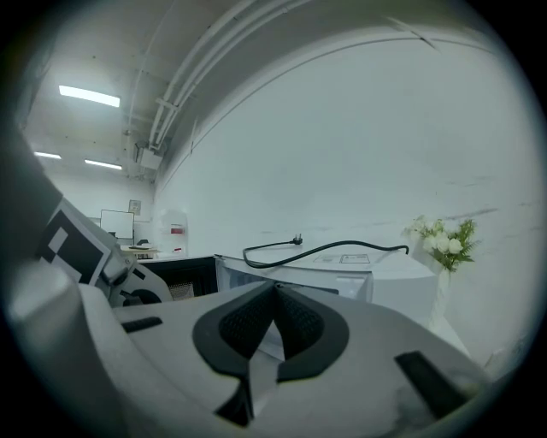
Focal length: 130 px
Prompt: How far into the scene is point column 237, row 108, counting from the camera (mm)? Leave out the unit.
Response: 1019

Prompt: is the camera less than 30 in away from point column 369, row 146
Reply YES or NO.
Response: YES.

